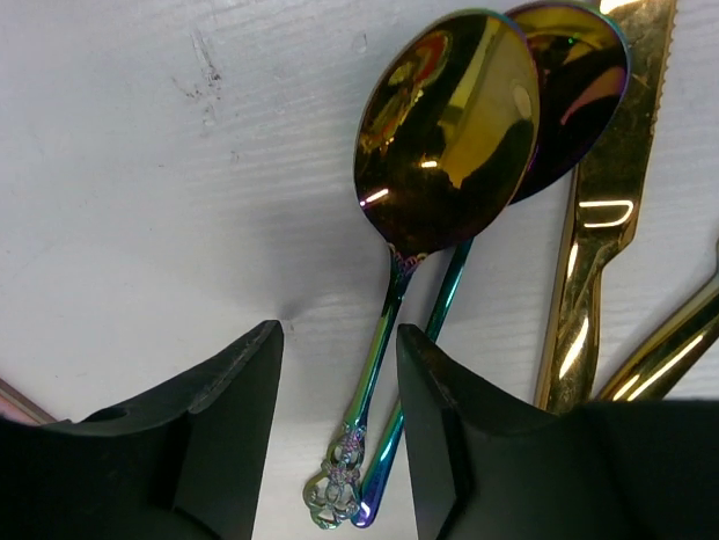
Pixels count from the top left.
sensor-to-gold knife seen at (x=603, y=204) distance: 12.8 cm
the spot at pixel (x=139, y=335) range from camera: 16.2 cm
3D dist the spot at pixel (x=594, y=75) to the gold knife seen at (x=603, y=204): 4.0 cm
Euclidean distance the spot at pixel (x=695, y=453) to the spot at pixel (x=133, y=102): 14.0 cm
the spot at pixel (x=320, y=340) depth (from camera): 15.8 cm
